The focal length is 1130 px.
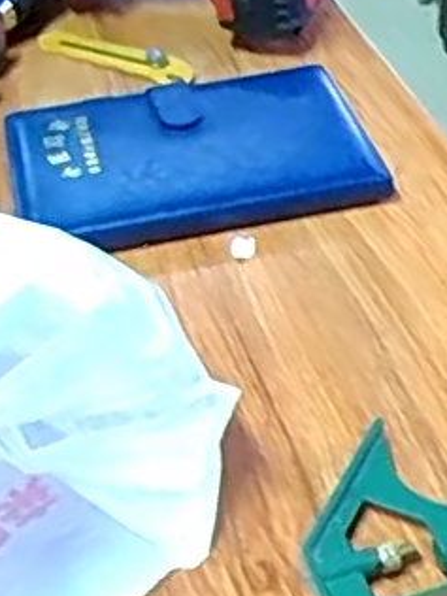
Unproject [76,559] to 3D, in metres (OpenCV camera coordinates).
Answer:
(-0.060, 0.106, 0.476)

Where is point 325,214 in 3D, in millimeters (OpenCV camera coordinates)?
(58, -48, 641)

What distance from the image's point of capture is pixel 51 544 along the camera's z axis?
48.1cm

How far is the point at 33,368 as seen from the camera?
17.27 inches

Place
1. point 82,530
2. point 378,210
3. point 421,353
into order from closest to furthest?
point 82,530 < point 421,353 < point 378,210

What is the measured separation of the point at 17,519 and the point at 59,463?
0.037 metres

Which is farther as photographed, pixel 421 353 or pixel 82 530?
pixel 421 353

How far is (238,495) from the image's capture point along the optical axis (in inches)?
19.42

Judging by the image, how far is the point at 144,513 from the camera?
1.553 ft

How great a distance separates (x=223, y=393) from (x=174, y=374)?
0.034 metres

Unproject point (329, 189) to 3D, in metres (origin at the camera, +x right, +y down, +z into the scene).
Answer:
(0.061, -0.062, 0.641)

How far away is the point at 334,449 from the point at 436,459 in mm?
46

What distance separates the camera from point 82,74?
78.1 cm

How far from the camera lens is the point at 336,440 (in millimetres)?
515

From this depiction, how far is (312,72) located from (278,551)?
36.6 cm

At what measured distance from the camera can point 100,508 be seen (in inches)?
18.90

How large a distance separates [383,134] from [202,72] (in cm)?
14.4

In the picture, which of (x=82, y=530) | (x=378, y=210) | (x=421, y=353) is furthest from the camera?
(x=378, y=210)

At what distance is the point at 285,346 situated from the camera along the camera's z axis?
56.8 cm

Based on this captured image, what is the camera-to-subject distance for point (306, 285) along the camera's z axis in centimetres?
60.1

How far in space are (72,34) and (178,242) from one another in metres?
0.259

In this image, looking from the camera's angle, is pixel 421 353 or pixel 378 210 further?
pixel 378 210
